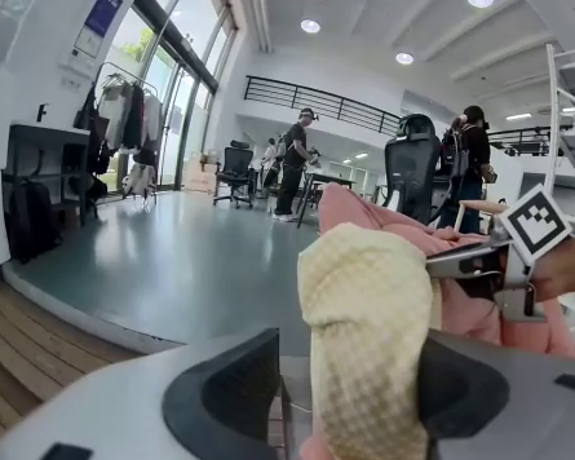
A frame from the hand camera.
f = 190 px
which one is more distant the surface at [281, 76] or the surface at [256, 133]
Checking the surface at [281, 76] against the surface at [256, 133], the farther from the camera turns out to be the surface at [256, 133].
Is the surface at [396, 75] farther from the camera than the surface at [450, 286], or is it the other way around?
Seen from the camera, of the surface at [396, 75] and the surface at [450, 286] the further one is the surface at [396, 75].
please estimate depth for the surface at [300, 149]
Round it.
The distance between the lens and the surface at [300, 149] is 8 ft.
Which is farther away in this picture, the surface at [371, 177] or the surface at [507, 164]?
Depth comparison of the surface at [371, 177] and the surface at [507, 164]: the farther is the surface at [371, 177].
